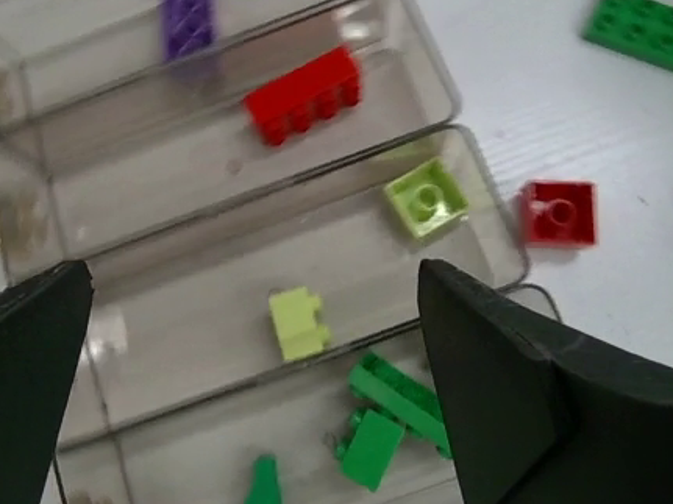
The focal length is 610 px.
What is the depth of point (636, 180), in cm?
31.9
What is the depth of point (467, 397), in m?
0.112
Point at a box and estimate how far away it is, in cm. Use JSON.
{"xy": [130, 158], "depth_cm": 36.2}
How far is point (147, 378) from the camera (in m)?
0.329
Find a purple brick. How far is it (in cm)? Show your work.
Position in the image: (186, 14)
Endpoints: (162, 19), (215, 16)
Span in the image = √((215 − 162)² + (19 − 16)²) = 53 px
Physical span ≈ 3.2 cm
Depth = focal length × physical span ÷ span in the image = 610 × 3.2 ÷ 53 = 36.8 cm
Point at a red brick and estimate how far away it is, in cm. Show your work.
Position in the image: (303, 94)
Endpoints: (253, 124), (358, 70)
Span in the image = √((358 − 253)² + (124 − 70)²) = 118 px
Physical span ≈ 6.2 cm
Depth = focal length × physical span ÷ span in the image = 610 × 6.2 ÷ 118 = 32.1 cm
